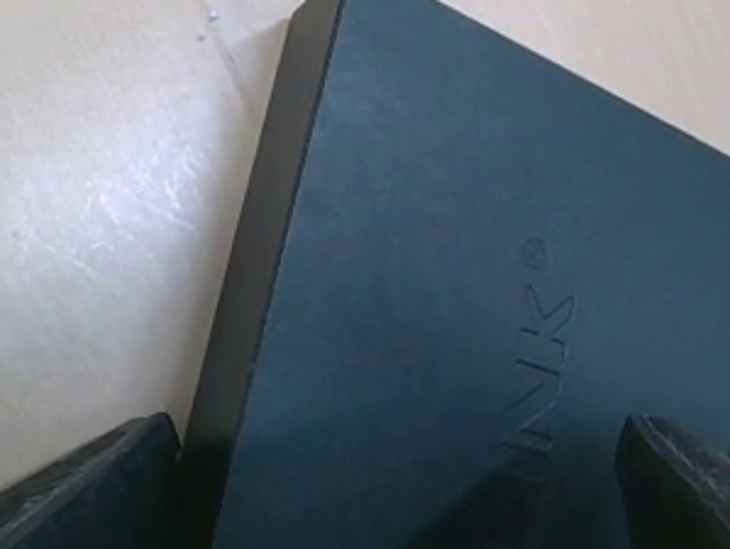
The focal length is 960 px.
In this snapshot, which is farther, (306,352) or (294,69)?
(294,69)

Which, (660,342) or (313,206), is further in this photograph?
(660,342)

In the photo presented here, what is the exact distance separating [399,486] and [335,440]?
0.039 ft

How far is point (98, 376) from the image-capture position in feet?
0.501

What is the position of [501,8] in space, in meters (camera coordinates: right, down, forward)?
(0.029, -0.055, 0.200)

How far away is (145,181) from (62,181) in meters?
0.013

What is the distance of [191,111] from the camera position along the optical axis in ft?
0.545

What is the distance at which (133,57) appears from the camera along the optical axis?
0.163 meters

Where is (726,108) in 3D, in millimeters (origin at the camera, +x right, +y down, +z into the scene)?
(88, -40, 228)

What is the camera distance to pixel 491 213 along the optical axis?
15.5 cm

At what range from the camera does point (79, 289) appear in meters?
0.153

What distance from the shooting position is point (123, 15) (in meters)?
0.163

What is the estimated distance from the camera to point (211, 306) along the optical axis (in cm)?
16.3

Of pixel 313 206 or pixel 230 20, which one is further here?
pixel 230 20

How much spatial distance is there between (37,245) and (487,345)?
7.1cm

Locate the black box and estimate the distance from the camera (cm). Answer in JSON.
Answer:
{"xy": [477, 318], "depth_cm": 14.9}

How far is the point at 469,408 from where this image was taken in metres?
0.145
